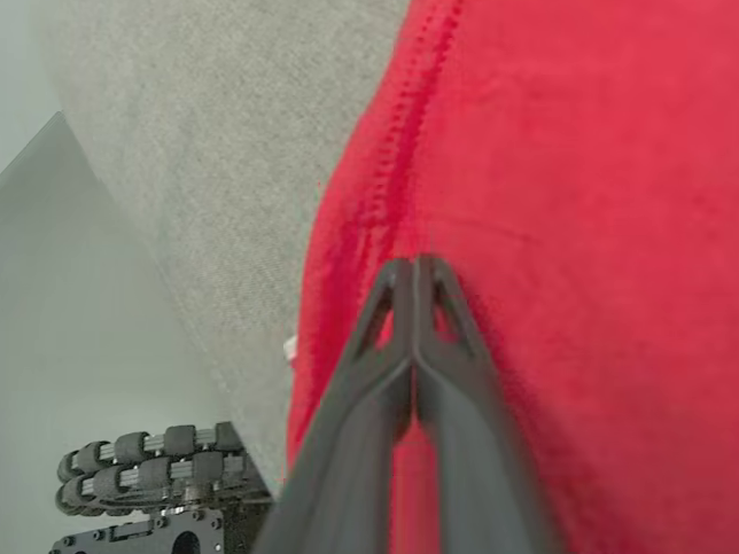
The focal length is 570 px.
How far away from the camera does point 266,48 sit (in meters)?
0.225

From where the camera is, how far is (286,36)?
0.220 meters

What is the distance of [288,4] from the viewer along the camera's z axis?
8.88 inches

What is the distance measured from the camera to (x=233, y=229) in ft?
0.690

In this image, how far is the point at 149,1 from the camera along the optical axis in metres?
0.292

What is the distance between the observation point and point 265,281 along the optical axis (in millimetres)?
195

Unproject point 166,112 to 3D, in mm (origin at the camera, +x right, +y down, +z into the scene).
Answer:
(-91, -74, 254)

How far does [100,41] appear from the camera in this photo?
31.1 centimetres

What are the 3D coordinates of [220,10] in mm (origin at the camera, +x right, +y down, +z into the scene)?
(-68, -122, 251)

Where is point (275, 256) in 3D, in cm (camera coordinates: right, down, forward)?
(-3.1, -0.7, 19.4)

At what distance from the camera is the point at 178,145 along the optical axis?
243 millimetres

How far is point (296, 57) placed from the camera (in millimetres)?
212
